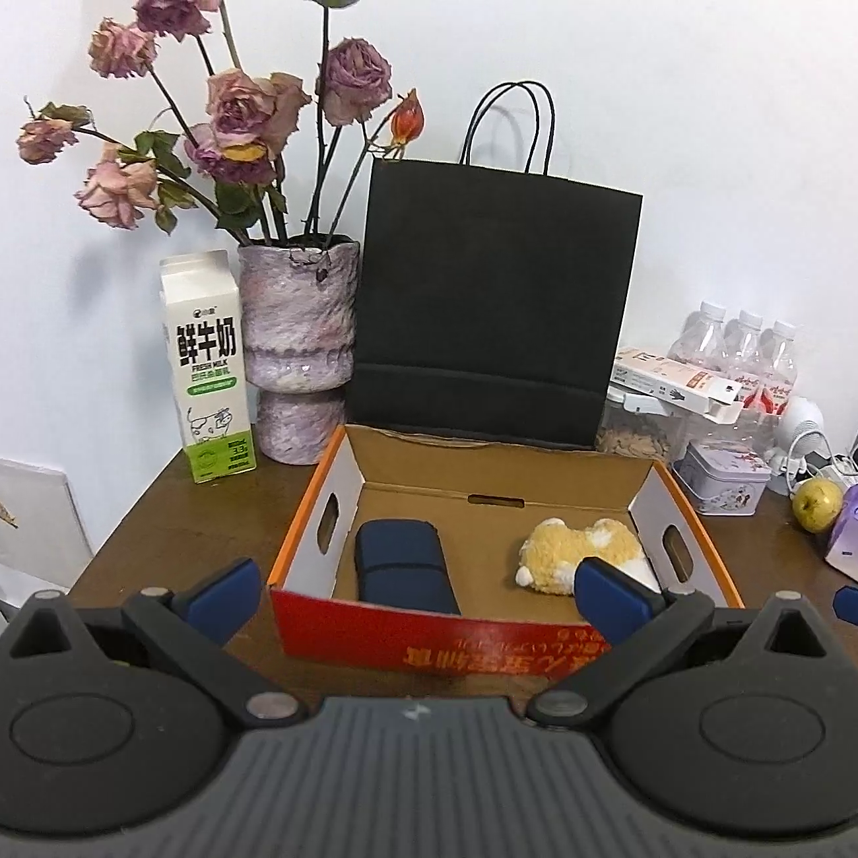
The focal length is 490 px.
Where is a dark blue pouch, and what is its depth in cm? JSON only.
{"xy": [404, 561], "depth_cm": 36.9}
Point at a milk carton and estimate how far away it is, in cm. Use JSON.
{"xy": [208, 370], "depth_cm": 44.1}
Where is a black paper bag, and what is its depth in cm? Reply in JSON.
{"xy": [494, 304], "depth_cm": 44.1}
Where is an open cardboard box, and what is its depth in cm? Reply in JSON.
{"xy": [421, 627], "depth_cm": 28.1}
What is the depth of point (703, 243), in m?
0.489
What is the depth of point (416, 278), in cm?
43.8
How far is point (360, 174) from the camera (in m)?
0.485
